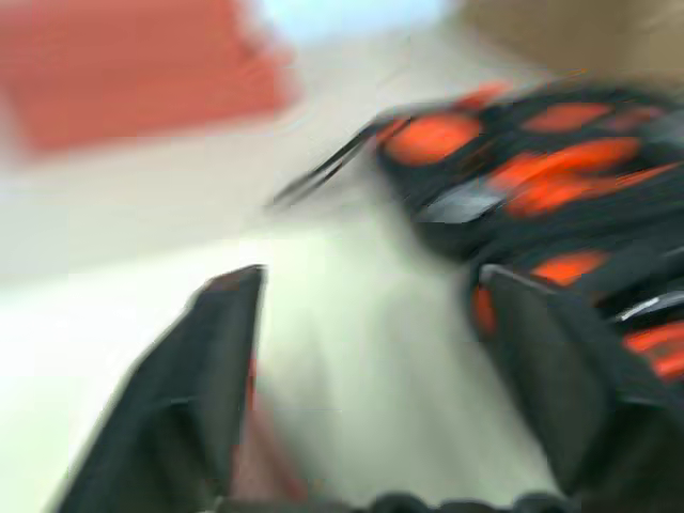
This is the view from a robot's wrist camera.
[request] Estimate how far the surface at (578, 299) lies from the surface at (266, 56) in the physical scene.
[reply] About 335 mm apart.
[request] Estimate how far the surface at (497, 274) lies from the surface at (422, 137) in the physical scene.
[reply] About 169 mm apart.
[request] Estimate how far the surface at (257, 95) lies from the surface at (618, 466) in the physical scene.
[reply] About 359 mm apart.
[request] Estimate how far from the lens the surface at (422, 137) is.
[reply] It's about 253 mm away.
